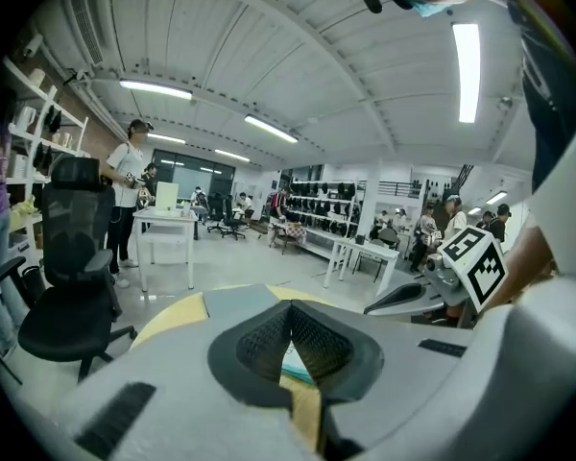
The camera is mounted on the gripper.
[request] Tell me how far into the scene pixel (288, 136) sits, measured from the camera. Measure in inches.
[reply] 109.3 in
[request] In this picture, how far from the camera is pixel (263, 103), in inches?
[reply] 87.6 in
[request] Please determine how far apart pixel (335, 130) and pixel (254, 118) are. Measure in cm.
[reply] 175.0 cm
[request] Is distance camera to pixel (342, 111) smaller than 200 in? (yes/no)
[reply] yes
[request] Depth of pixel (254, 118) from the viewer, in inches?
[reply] 88.7 in
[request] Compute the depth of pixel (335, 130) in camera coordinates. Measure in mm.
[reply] 2755 mm
